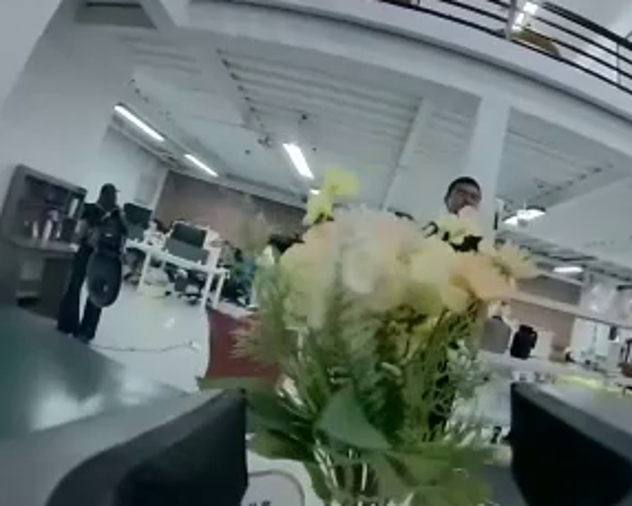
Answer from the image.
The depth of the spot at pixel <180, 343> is 374 centimetres.
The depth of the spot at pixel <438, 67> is 191 centimetres.
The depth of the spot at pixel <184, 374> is 297 centimetres.
